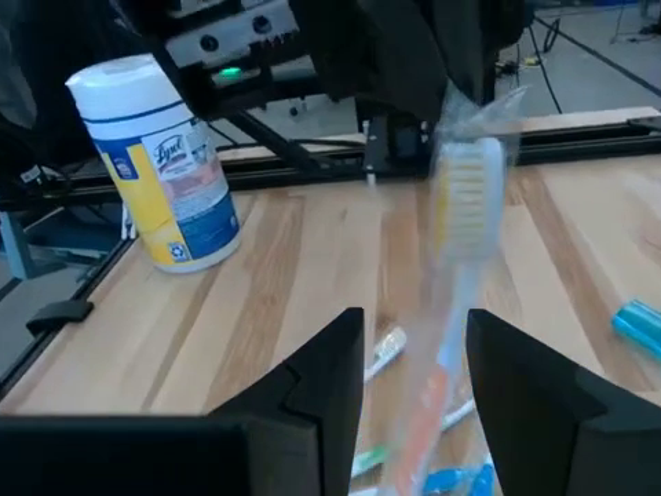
(1) Would a 50cm advance along the gripper axis leave the fingertips short of the level of the tub at x=159, y=164?
Solution: no
(2) As seen in the picture, which way should the gripper move horizontally to make room between itself and the tub at x=159, y=164?
Solution: right
